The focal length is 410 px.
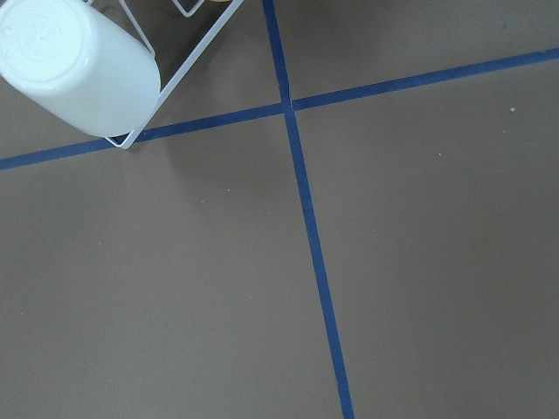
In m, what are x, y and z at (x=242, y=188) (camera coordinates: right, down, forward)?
(-0.034, -0.021, 0.371)

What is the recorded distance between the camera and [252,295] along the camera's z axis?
37.3 centimetres

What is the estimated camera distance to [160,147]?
0.372 metres

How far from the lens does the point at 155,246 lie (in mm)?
373

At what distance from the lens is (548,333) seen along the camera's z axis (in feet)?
1.212

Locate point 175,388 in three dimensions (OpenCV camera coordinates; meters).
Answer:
(-0.096, 0.163, 0.375)

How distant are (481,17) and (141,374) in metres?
0.449

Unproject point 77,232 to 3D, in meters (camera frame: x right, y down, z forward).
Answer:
(-0.187, 0.019, 0.374)

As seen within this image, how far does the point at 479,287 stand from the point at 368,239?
11.1 cm

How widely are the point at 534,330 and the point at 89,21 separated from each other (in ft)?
1.385

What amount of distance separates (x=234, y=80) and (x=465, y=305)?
0.964ft

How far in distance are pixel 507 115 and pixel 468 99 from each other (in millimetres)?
38

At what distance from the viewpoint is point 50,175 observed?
1.225 feet

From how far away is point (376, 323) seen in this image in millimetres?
372

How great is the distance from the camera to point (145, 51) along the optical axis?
274 millimetres

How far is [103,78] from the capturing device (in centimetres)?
22.9

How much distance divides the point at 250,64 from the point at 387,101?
12.9 cm

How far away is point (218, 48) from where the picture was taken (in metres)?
0.369
